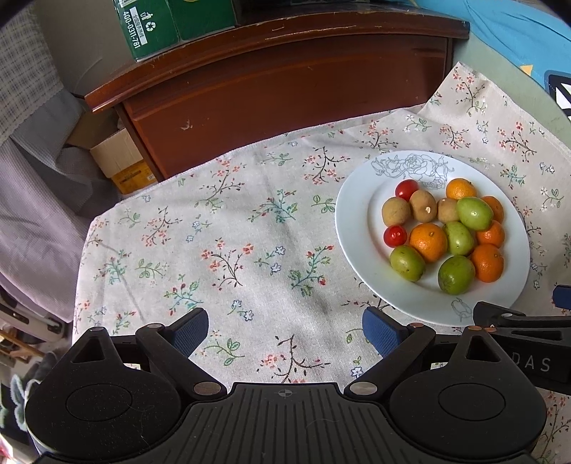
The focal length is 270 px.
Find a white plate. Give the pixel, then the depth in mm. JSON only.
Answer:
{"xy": [360, 228], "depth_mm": 226}

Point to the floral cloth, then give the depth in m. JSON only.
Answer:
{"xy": [232, 250], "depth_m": 0.249}

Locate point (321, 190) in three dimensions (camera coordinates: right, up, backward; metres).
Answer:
(0.037, 0.059, -0.274)

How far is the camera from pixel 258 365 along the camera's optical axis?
18.6cm

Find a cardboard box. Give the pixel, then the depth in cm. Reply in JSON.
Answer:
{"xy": [121, 160], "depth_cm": 39.3}

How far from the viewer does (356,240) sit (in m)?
0.218

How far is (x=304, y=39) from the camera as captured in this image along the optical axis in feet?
0.703

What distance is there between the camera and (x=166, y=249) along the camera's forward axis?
266mm

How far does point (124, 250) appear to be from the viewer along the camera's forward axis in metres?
0.277

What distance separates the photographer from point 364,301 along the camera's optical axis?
0.657 ft

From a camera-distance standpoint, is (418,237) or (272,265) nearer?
(418,237)

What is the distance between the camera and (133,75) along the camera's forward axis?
0.643 ft

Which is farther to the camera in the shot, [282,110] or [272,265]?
[282,110]

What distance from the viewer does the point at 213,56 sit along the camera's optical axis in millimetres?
209

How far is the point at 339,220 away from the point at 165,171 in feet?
0.779

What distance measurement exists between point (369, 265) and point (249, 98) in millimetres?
225

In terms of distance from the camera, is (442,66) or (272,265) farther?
(442,66)

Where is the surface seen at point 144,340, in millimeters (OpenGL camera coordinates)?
(-51, -34, -83)

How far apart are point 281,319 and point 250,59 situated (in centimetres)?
26.0

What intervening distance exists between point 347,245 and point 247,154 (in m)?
0.183

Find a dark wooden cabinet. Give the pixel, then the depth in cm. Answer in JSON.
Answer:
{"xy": [285, 89], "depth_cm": 27.3}
